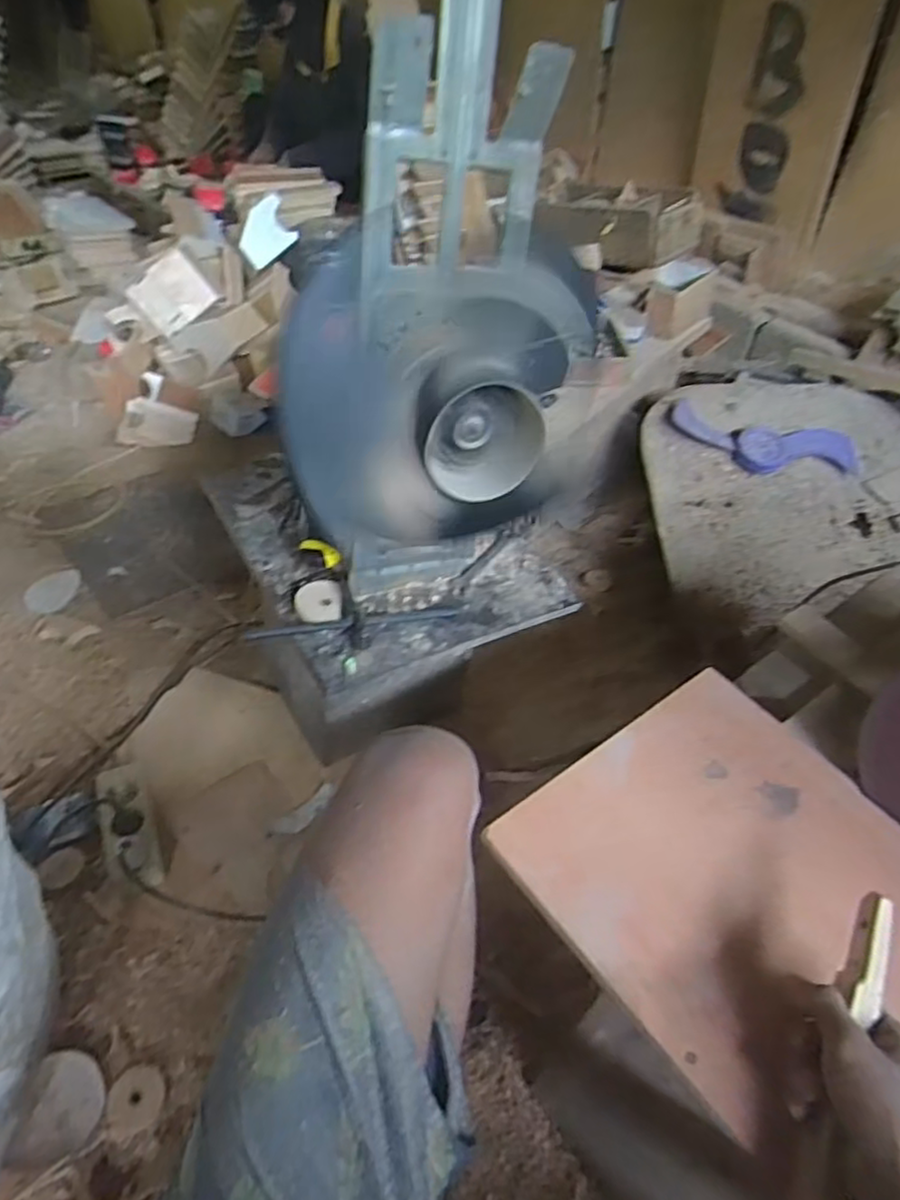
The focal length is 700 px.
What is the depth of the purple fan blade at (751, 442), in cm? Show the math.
Edges: (670, 424), (860, 464)
True size ≈ 39.0 cm
Apparent size = √((860 − 670)² + (464 − 424)²) = 194 px
Depth = focal length × true size ÷ apparent size = 700 × 39.0 ÷ 194 = 140.7 cm
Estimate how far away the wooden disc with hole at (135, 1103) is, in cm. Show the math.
Edges: (131, 1066), (131, 1139)
True size ≈ 7.0 cm
Apparent size = 1139 − 1066 = 73 px
Depth = focal length × true size ÷ apparent size = 700 × 7.0 ÷ 73 = 67.1 cm
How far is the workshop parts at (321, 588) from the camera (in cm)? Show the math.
Edges: (317, 539), (316, 625)
True size ≈ 9.1 cm
Apparent size = √((317 − 316)² + (625 − 539)²) = 86 px
Depth = focal length × true size ÷ apparent size = 700 × 9.1 ÷ 86 = 74.1 cm
